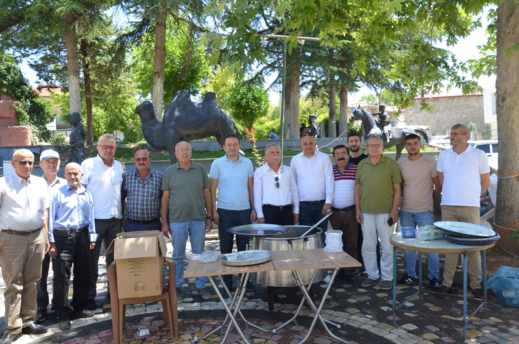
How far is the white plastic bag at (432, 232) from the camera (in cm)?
413.3
